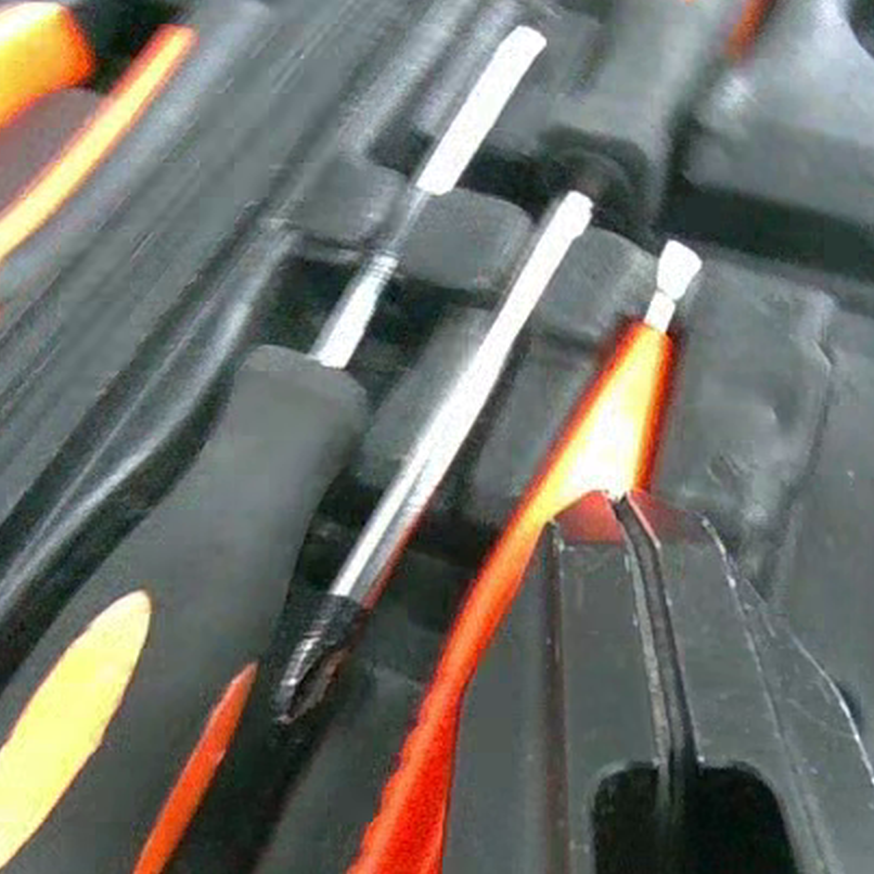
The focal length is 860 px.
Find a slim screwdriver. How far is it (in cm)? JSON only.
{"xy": [37, 853], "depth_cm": 8.0}
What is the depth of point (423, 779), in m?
0.091
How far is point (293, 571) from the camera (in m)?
0.108
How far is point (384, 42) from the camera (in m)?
0.147
